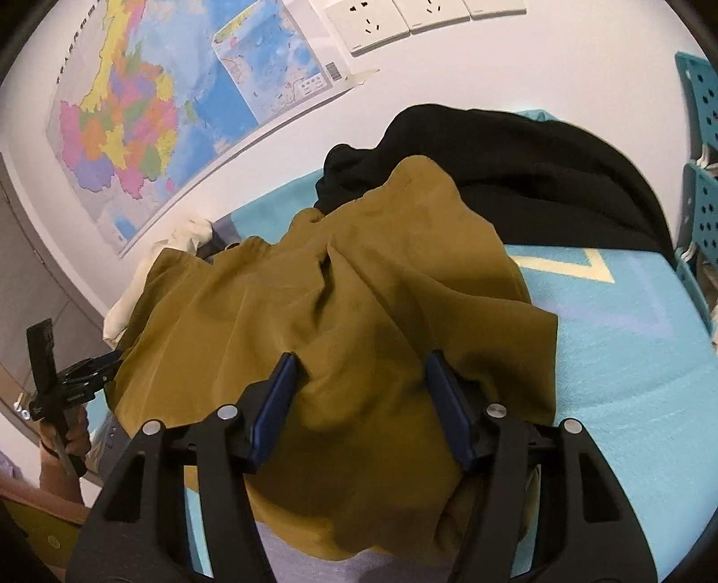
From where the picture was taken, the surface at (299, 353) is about 0.12 m away.
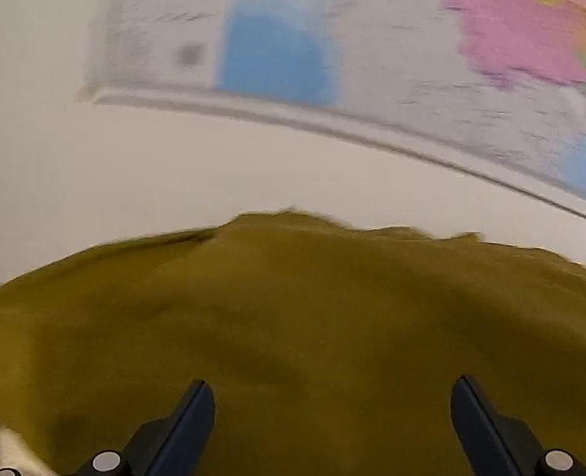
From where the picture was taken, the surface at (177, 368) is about 0.16 m away.
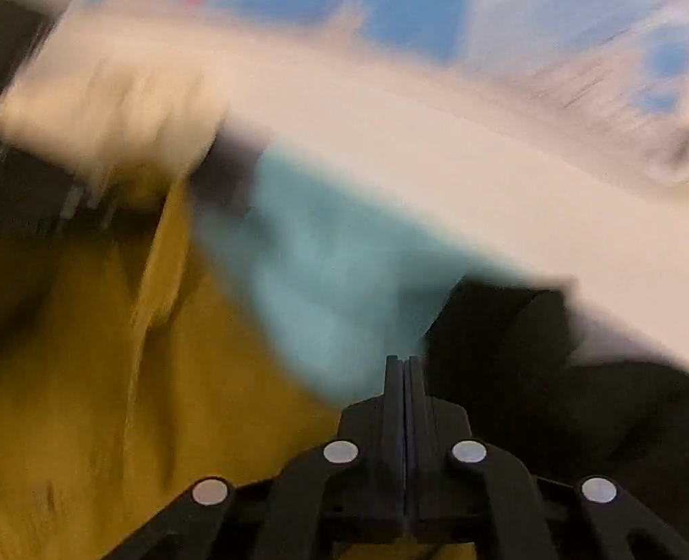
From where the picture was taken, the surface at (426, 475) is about 0.07 m away.
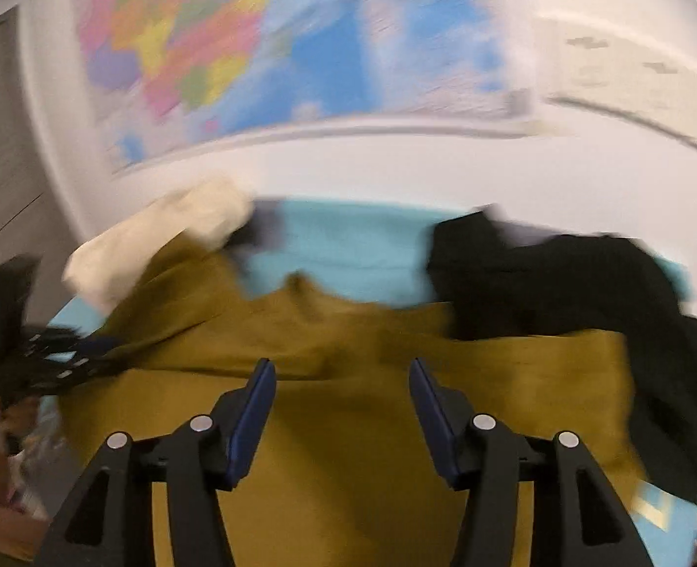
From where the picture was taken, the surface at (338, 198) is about 0.42 m away.
